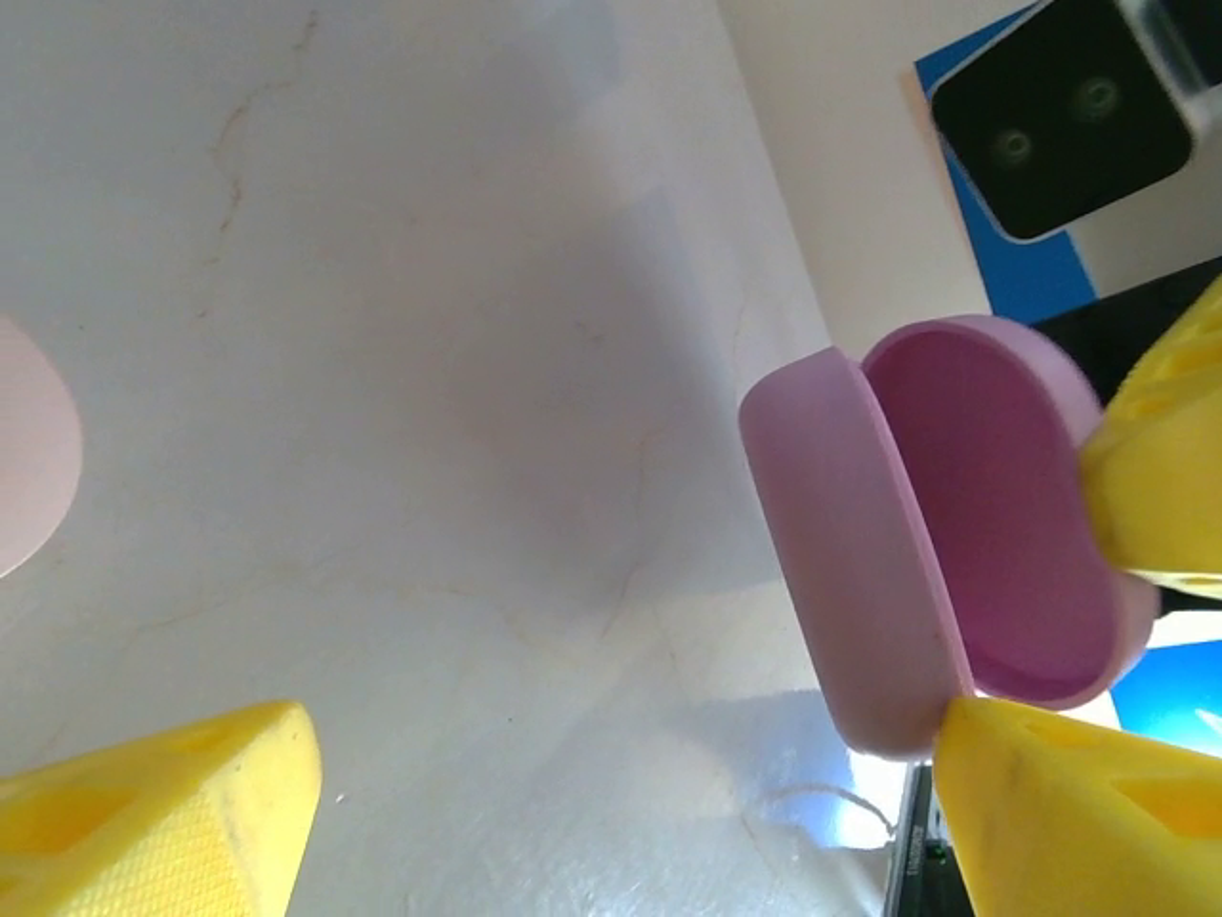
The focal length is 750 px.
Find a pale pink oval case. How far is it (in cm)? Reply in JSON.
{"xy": [930, 453], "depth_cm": 11.4}
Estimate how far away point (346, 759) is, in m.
0.14
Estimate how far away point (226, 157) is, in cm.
15.5
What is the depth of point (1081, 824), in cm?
6.5
